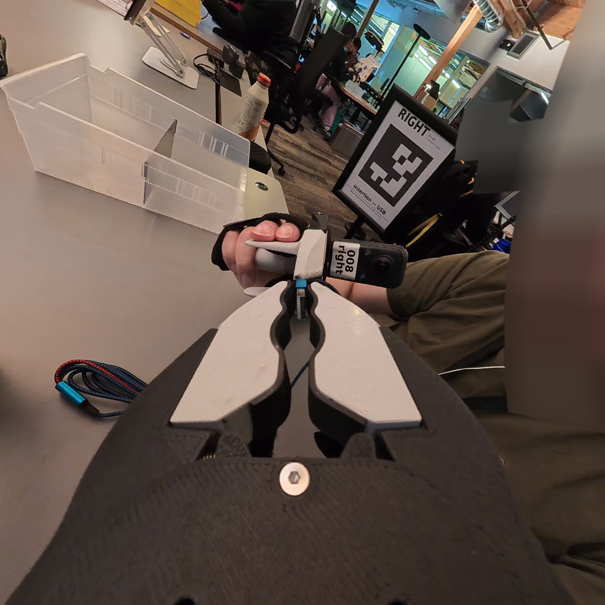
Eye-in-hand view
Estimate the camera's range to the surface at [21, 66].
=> 49.5 centimeters
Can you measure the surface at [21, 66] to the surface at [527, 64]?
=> 720.2 centimeters
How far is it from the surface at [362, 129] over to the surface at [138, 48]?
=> 431.0 centimeters
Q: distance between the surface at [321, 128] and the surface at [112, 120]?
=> 470.5 centimeters
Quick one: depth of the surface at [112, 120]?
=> 46.5 centimeters
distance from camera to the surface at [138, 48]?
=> 87.5 centimeters
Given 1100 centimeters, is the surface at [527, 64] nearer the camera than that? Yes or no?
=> yes
